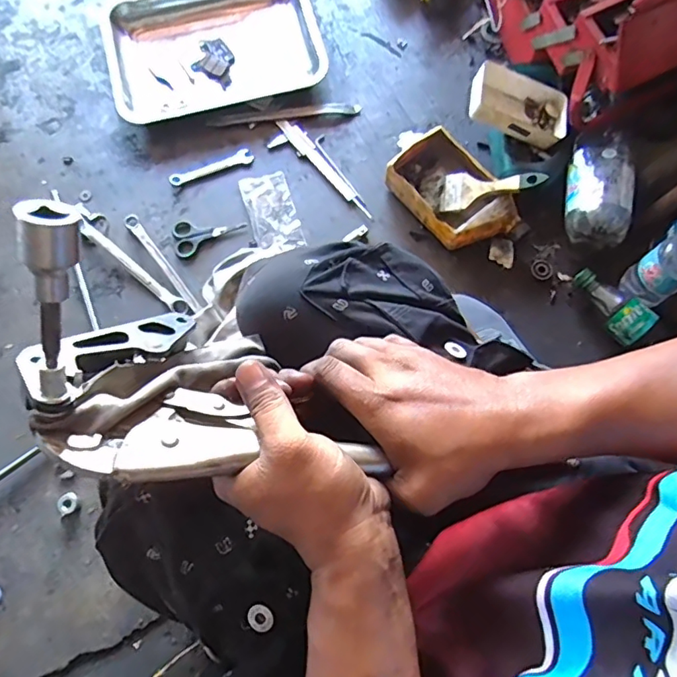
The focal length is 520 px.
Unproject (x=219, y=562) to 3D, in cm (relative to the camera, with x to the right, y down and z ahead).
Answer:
(-7.9, 15.0, 35.0)

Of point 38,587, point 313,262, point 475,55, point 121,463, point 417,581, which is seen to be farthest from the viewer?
point 475,55

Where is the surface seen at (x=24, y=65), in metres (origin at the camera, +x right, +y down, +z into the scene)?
(-0.545, -0.473, 0.908)

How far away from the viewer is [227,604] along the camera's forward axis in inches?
13.99

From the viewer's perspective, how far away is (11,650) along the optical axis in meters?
0.653

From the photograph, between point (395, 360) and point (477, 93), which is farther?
point (477, 93)

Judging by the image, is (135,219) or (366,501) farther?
(135,219)

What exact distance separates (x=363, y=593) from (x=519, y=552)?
0.380 feet

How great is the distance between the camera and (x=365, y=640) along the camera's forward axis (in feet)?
0.878

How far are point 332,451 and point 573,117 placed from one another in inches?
28.48

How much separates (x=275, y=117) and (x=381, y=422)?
0.714m

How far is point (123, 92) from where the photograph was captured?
0.858 metres

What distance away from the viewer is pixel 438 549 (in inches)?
14.80

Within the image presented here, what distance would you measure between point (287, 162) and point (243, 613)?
691 millimetres

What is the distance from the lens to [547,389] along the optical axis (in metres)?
0.310

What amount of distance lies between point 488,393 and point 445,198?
0.560 meters

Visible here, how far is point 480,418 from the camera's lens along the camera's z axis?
0.300 m

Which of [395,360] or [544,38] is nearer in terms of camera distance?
[395,360]

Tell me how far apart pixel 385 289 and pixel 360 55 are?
66.6cm

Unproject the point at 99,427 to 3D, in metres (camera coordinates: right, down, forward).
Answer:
(-0.124, 0.046, 0.271)

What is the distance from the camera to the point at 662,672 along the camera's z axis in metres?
0.207

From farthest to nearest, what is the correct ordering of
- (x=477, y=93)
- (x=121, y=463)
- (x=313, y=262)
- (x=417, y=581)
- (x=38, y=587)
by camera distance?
1. (x=477, y=93)
2. (x=38, y=587)
3. (x=313, y=262)
4. (x=417, y=581)
5. (x=121, y=463)

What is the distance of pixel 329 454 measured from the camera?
27.6cm
